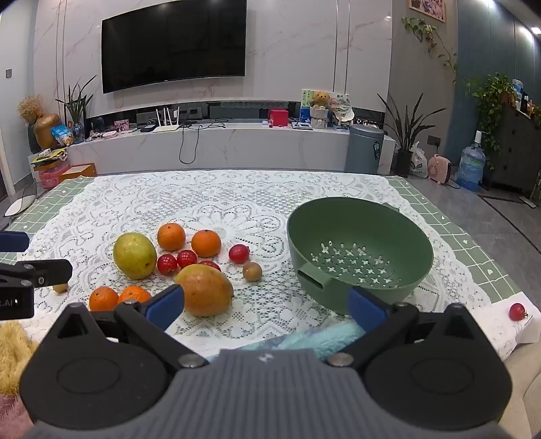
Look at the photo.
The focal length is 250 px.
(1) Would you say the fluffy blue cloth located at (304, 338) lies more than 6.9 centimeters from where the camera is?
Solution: Yes
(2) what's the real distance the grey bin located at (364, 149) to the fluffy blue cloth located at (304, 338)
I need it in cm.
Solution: 168.4 centimeters
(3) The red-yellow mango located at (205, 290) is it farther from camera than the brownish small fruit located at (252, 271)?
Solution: No
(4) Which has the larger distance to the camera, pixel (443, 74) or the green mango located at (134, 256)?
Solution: Pixel (443, 74)
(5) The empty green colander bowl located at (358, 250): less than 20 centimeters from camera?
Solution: No
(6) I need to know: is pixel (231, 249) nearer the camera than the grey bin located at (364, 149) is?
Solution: Yes
